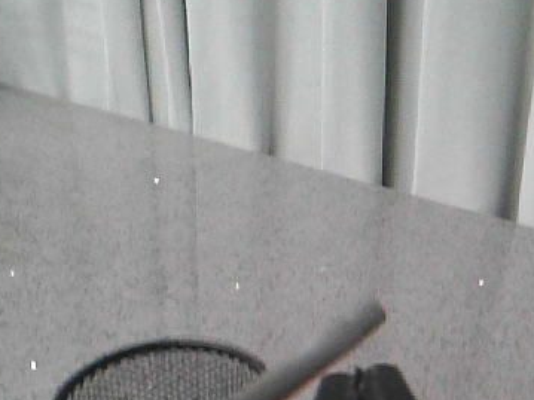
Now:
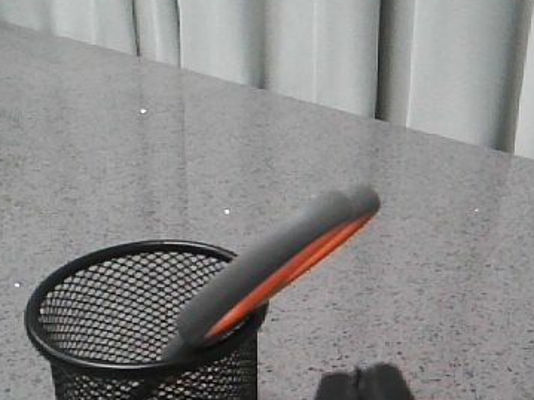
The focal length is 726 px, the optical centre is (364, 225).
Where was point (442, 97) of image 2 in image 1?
[446, 166]
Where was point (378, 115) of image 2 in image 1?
[384, 180]
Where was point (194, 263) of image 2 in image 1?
[207, 363]
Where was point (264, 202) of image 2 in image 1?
[273, 276]
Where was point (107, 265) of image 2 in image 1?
[124, 365]
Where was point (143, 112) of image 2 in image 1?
[156, 181]
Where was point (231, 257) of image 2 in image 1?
[244, 358]
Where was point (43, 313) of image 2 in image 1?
out of view
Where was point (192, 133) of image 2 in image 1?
[203, 203]
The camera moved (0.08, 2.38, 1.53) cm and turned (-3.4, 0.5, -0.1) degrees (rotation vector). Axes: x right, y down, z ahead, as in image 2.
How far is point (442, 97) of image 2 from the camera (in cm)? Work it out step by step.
In image 1: (446, 166)
Lens distortion: small
Corrected for the turn = (446, 166) rotated by (3.4, -0.5, 0.1) degrees = (440, 123)
Disparity in y = 123 − 97 = 26 px
Pixels from centre = 123 − 225 = -102 px
Depth = (focal length × move down − pixels from centre × move ahead) / disparity = (726 × 2.38 − (-102) × 1.53) / 26 = (1727.88 − (-156.06)) / 26 = 1883.94 / 26 = 72.5 cm
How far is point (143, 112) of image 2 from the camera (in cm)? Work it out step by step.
In image 1: (156, 181)
Lens distortion: small
Corrected for the turn = (156, 181) rotated by (3.4, -0.5, 0.1) degrees = (148, 137)
Disparity in y = 137 − 112 = 25 px
Pixels from centre = 137 − 225 = -88 px
Depth = (focal length × move down − pixels from centre × move ahead) / disparity = (726 × 2.38 − (-88) × 1.53) / 25 = (1727.88 − (-134.64)) / 25 = 1862.52 / 25 = 74.5 cm
